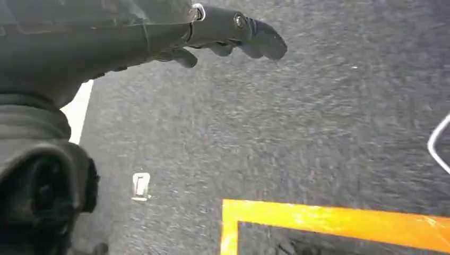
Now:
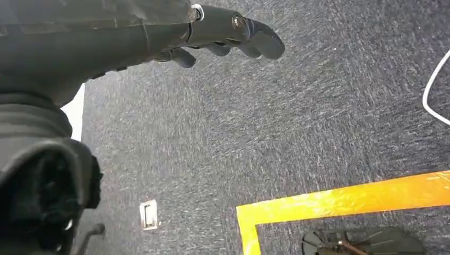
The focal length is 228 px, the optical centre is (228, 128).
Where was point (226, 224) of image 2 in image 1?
[210, 213]
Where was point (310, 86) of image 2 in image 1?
[321, 100]
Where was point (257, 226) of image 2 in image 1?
[239, 222]
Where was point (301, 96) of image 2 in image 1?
[310, 107]
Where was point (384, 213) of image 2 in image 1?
[362, 241]
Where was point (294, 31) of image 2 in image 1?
[318, 39]
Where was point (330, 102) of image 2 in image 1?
[337, 120]
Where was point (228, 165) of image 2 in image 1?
[224, 158]
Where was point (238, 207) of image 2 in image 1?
[224, 200]
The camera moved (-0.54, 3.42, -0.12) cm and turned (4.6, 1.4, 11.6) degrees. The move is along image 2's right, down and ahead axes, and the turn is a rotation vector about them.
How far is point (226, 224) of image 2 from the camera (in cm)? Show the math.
Same point in image 1: (210, 213)
Lens distortion: small
Without the rotation = (210, 213) rotated by (-4.6, -1.4, -11.6) degrees = (224, 237)
Parallax in y = 237 - 224 = 13 px
Pixels from centre = 237 - 128 = 109 px
Depth = (focal length * move down - pixels from centre * move ahead) / parallax = (228 * 3.42 - 109 * (-0.12)) / 13 = (779.76 - (-13.08)) / 13 = 792.84 / 13 = 61.0 cm
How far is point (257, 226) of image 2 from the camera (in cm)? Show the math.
Same point in image 1: (239, 222)
Lens distortion: small
Without the rotation = (239, 222) rotated by (-4.6, -1.4, -11.6) degrees = (255, 240)
Parallax in y = 240 - 226 = 14 px
Pixels from centre = 240 - 128 = 112 px
Depth = (focal length * move down - pixels from centre * move ahead) / parallax = (228 * 3.42 - 112 * (-0.12)) / 14 = (779.76 - (-13.44)) / 14 = 793.2 / 14 = 56.7 cm
